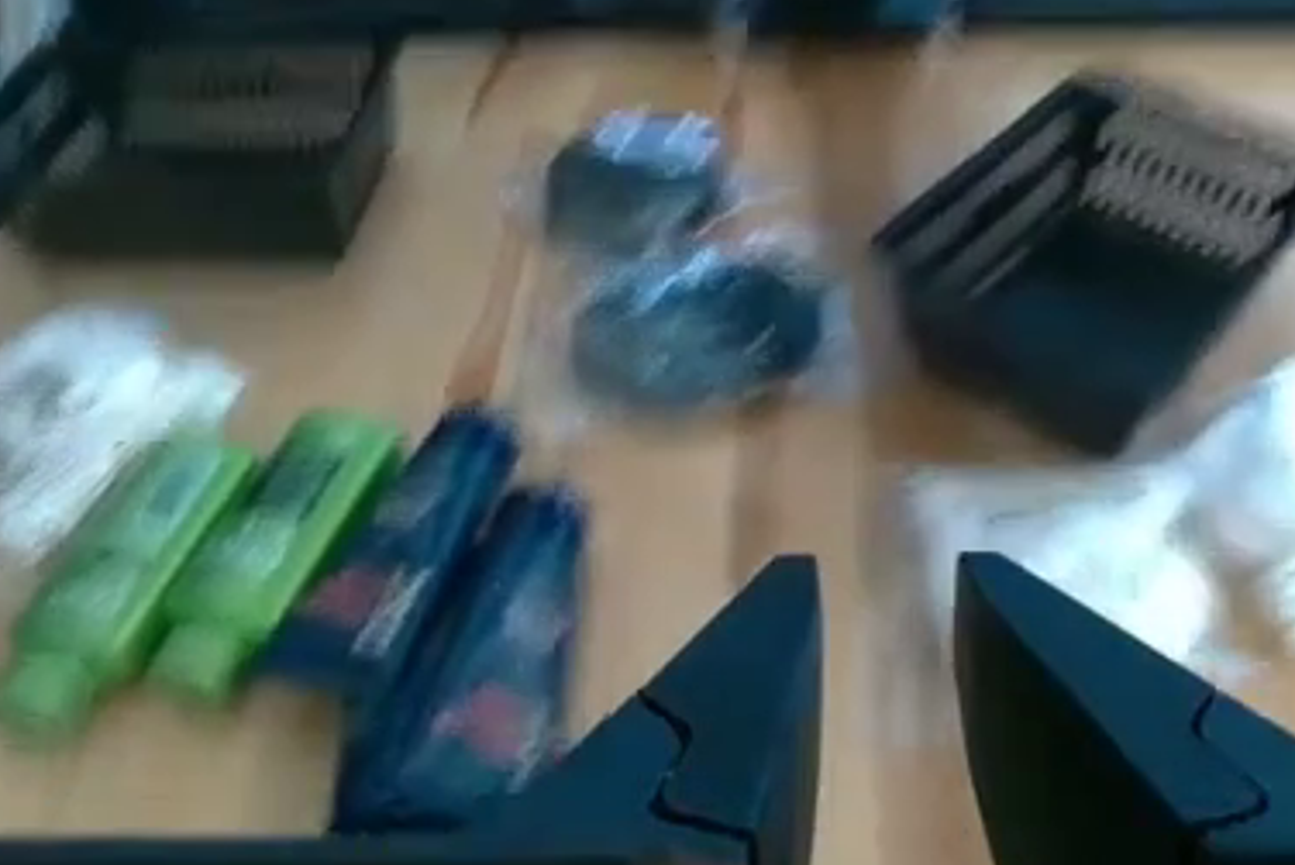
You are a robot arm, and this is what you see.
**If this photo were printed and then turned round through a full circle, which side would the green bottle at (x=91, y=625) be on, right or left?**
left

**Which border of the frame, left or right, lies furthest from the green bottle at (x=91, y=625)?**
right

